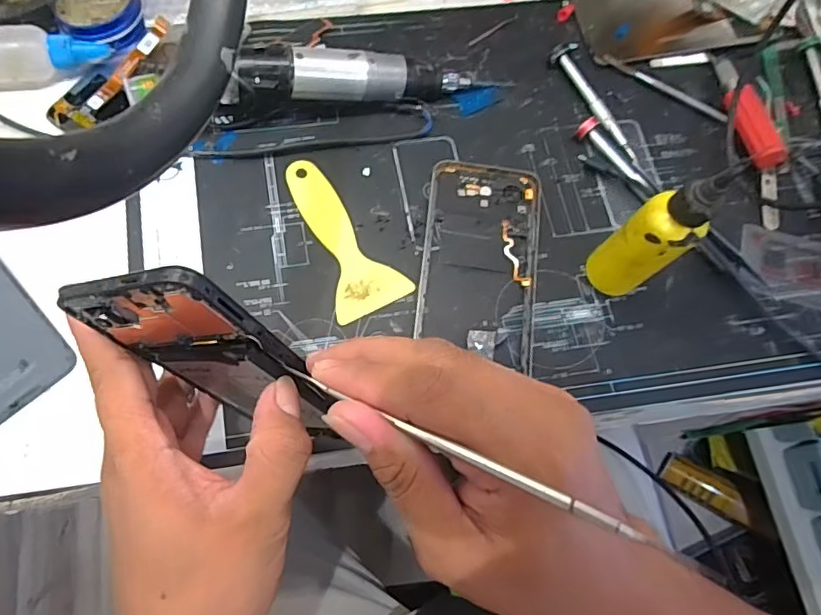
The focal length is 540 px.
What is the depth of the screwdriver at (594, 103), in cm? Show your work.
Edge pixels: (568, 43), (634, 164)
Physical size across the view ≈ 10.4 cm
Size in pixels = √((634 − 568)² + (164 − 43)²) = 138 px
Distance from the camera = focal length × physical size / size in pixels = 540 × 10.4 / 138 = 40.7 cm
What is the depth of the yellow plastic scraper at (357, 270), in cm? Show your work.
Edge pixels: (299, 159), (358, 321)
Physical size across the view ≈ 11.9 cm
Size in pixels = √((358 − 299)² + (321 − 159)²) = 172 px
Distance from the camera = focal length × physical size / size in pixels = 540 × 11.9 / 172 = 37.4 cm
